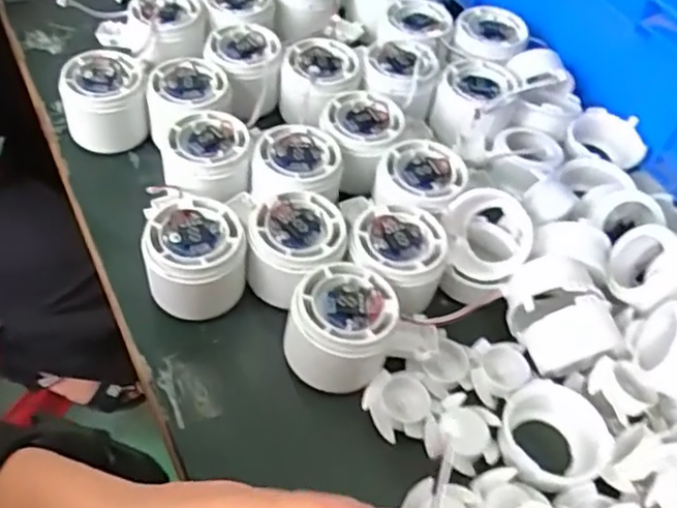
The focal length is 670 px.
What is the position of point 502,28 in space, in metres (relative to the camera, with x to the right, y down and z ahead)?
(0.132, -0.182, 0.553)

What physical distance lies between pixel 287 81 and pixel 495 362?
24.5cm

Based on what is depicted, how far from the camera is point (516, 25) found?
0.556m

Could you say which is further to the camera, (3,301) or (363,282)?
(3,301)

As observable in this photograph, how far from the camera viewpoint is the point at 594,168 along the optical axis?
49.1 centimetres

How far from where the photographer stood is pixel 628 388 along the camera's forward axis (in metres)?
0.385

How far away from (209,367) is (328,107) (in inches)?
7.74

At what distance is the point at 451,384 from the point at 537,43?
0.981 ft

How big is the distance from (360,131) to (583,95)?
0.204m

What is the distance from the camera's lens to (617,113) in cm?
53.2

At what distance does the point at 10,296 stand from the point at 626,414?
21.07 inches

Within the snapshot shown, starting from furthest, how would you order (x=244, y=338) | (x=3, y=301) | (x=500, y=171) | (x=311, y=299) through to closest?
(x=3, y=301), (x=500, y=171), (x=244, y=338), (x=311, y=299)

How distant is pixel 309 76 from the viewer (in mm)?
481

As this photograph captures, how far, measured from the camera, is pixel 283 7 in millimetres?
548

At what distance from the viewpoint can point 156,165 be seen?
482mm

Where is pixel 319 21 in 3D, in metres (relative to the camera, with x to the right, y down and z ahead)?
(-0.016, -0.189, 0.547)

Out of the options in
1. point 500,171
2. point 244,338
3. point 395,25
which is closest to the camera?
point 244,338

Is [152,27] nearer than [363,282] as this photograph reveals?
No

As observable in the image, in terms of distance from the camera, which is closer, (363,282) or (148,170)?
(363,282)

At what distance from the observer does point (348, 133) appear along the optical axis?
455mm

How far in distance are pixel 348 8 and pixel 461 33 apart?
4.62 inches

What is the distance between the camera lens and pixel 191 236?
0.380 metres

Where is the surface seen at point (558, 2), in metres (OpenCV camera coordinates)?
(0.172, -0.198, 0.542)
